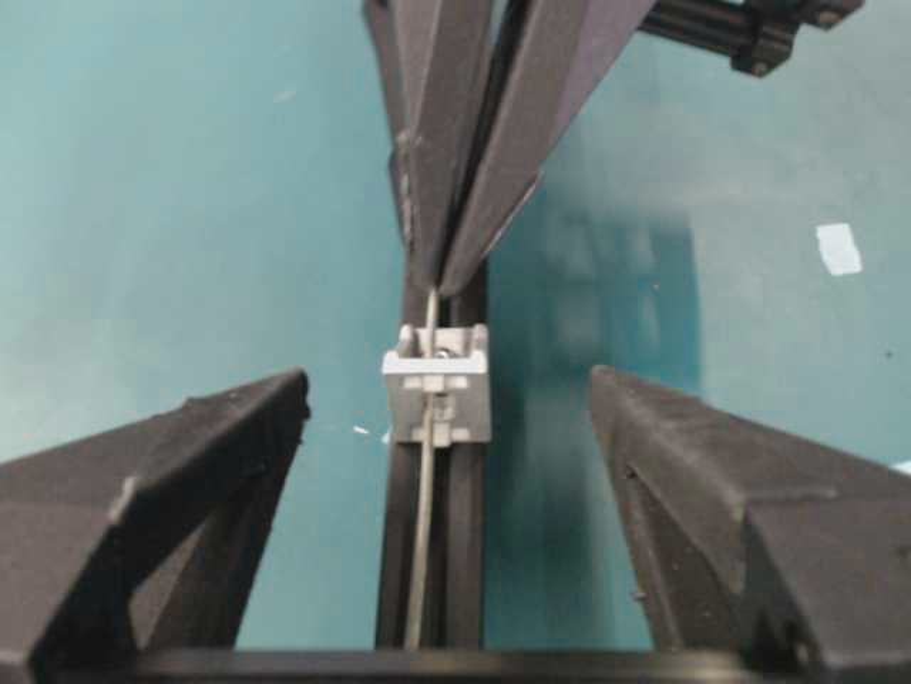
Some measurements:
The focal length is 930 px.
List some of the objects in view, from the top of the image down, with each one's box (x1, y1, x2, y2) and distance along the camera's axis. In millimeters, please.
1. white tape piece: [816, 224, 863, 276], 260 mm
2. black bar: [374, 265, 487, 648], 168 mm
3. white plastic clip: [383, 325, 491, 447], 168 mm

